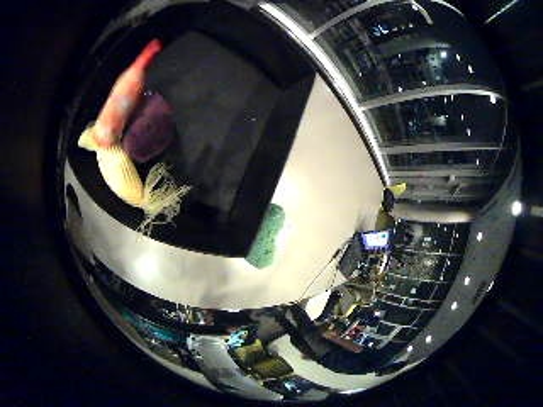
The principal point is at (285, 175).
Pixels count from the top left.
the surface at (367, 197) distance from lens (mm) ... 814
Euclidean distance the surface at (307, 161) to the surface at (391, 124) (mm) ... 2671
the surface at (307, 161) depth value (mm) ... 428
